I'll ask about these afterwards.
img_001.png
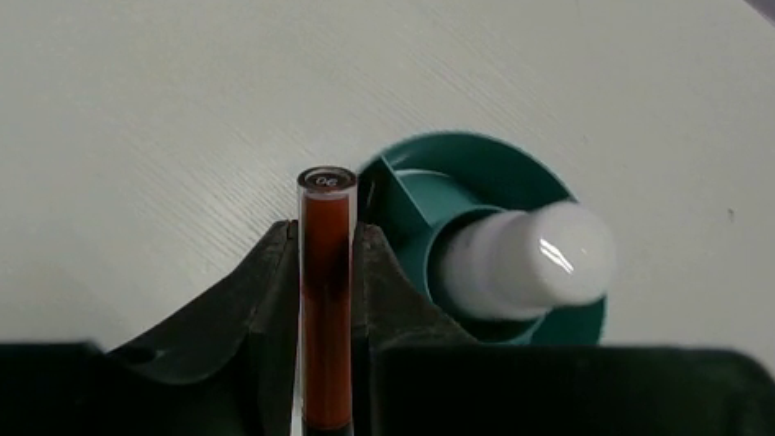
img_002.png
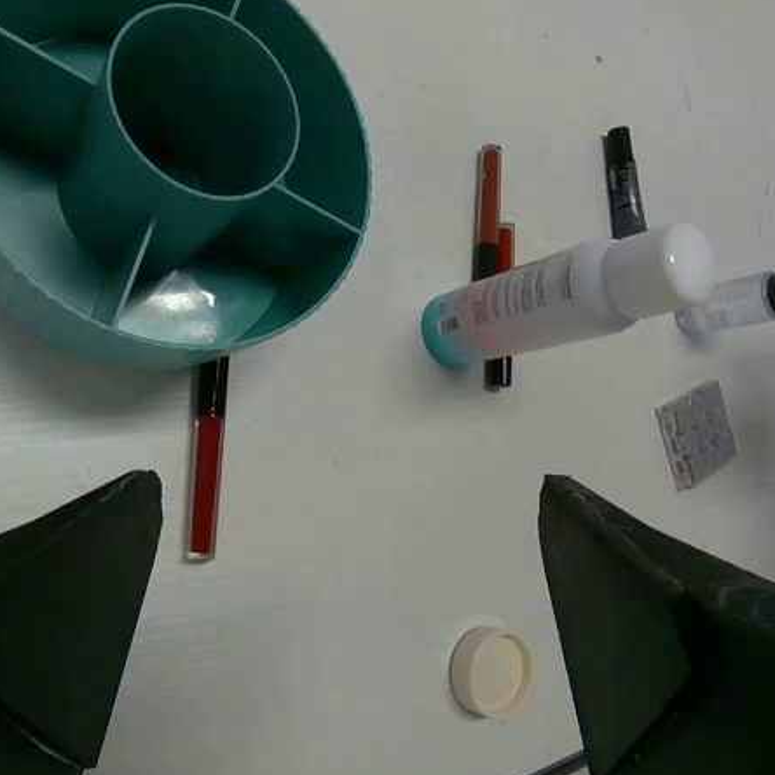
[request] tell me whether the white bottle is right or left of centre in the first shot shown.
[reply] right
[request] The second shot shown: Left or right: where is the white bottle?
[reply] right
